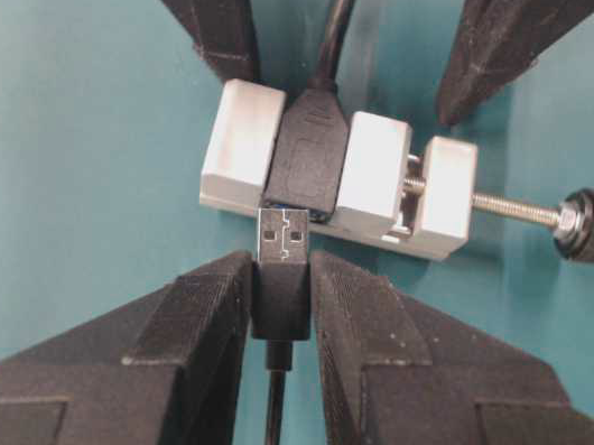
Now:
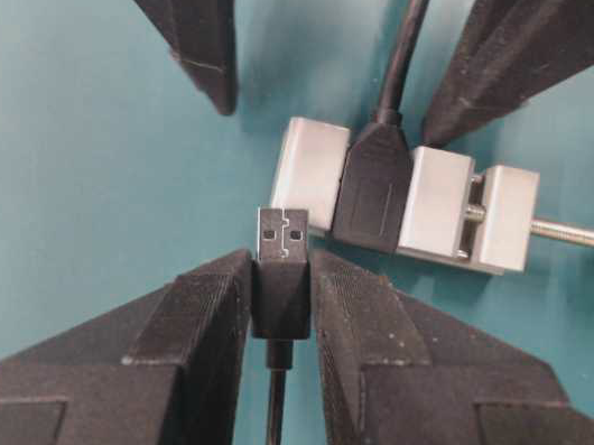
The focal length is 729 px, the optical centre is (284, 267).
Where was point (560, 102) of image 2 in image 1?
hidden
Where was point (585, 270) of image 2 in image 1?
[529, 246]
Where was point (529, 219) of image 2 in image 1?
[470, 192]
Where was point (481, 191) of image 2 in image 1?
[423, 161]
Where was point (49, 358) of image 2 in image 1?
on the gripper
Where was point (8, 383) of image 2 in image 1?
on the gripper
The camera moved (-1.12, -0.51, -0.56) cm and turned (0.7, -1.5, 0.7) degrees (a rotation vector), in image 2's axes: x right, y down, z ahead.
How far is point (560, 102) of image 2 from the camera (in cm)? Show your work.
Match in image 1: hidden, so can't triangulate
Depth by eye ≈ 20.2 cm
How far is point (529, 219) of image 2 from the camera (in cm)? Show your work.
Match in image 1: (470, 192)
Lens distortion: small
Corrected for the turn = (470, 192) rotated by (-0.7, 1.5, -0.7) degrees = (489, 198)
Parallax in x = 489 − 529 = -40 px
Pixels from centre = 489 − 284 = 205 px
Depth = (focal length × move right − pixels from centre × move ahead) ÷ parallax = (729 × (-1.12) − 205 × (-0.56)) ÷ (-40) = (-816.48 − (-114.8)) ÷ (-40) = -701.68 ÷ (-40) = 17.5 cm
